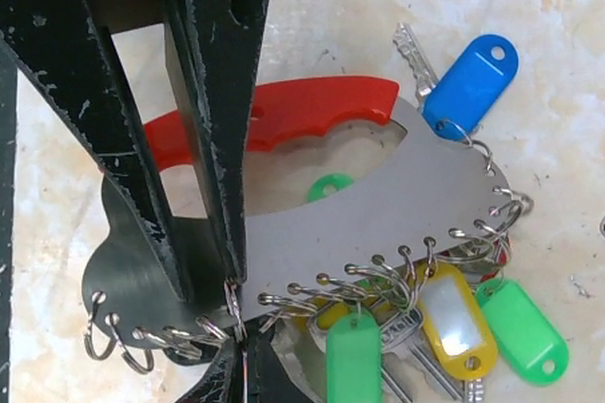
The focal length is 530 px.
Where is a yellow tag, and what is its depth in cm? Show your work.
Position in the image: (457, 331)
Endpoints: (426, 336), (481, 310)
Span in the image = √((481 - 426)² + (336 - 310)²) = 61 px
Physical span ≈ 2.3 cm
Depth = focal length × physical span / span in the image = 530 × 2.3 / 61 = 20.0 cm
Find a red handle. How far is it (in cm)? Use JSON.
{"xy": [291, 108], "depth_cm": 18.7}
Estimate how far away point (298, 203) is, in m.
0.21
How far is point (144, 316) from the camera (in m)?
0.15
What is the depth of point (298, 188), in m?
0.21
